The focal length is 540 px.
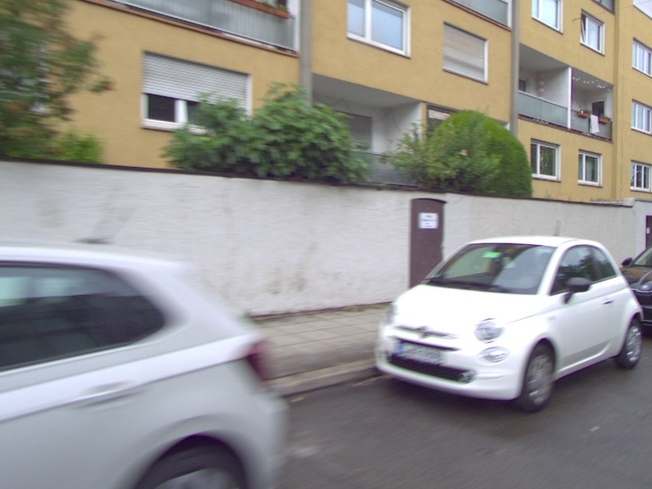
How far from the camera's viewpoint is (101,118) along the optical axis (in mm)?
9764

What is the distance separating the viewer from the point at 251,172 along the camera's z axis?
7.94 metres

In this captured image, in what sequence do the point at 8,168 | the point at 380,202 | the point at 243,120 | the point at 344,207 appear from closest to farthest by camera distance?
the point at 8,168, the point at 243,120, the point at 344,207, the point at 380,202

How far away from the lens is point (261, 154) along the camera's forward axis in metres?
7.94

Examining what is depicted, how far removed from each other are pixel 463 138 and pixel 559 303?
7.08m

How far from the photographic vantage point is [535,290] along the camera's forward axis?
191 inches

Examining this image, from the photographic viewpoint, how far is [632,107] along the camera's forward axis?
24.9 metres

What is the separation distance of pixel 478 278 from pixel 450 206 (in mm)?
6070

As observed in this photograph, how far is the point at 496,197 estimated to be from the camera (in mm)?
12232

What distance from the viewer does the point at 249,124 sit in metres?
7.79

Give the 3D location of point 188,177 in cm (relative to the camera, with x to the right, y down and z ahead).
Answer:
(-184, -88, 735)

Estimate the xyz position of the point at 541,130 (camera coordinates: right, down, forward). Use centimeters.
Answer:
(794, -406, 1978)

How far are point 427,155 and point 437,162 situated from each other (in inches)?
8.8

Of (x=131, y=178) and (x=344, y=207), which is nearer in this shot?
(x=131, y=178)

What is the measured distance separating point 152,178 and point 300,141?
2308 millimetres

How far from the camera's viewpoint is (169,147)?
776 centimetres

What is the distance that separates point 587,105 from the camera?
2531 centimetres

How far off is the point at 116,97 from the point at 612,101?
22.6 metres

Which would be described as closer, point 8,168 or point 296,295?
point 8,168

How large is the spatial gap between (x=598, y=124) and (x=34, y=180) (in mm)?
23007

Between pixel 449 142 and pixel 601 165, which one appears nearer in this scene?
pixel 449 142

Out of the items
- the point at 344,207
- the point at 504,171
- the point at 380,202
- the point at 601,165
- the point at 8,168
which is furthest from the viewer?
the point at 601,165

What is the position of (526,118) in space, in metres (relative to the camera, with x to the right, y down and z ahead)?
(7.20, -4.34, 19.16)
